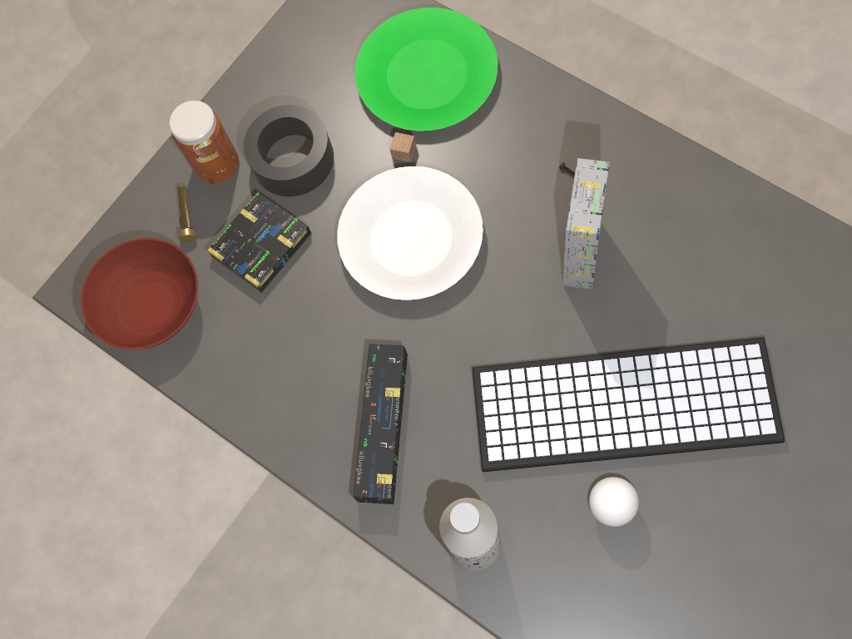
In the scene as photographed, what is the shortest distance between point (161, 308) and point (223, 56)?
1308 millimetres

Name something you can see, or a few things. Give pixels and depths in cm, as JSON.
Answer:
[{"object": "bolt", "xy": [185, 216], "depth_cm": 143.8}]

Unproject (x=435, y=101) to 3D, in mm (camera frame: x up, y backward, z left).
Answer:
(299, -1474, -13)

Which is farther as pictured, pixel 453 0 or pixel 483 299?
pixel 453 0

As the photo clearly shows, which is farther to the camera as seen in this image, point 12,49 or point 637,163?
point 12,49

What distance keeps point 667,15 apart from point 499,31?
38.8cm

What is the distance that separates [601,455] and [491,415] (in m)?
0.140

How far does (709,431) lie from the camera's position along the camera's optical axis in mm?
1269

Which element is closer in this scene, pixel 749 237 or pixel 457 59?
pixel 749 237

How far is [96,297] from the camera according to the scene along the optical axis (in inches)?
55.06

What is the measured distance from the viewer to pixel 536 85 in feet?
4.831

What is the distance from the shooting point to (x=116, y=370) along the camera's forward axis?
2.305 m

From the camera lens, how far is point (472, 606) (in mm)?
1243

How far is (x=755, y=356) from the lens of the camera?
129.4 cm

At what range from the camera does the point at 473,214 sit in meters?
1.393

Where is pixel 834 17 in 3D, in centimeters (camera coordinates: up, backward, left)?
(68.3, -242.9, -92.6)

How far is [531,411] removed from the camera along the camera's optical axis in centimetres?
130.1

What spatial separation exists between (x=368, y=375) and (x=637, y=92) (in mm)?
1357
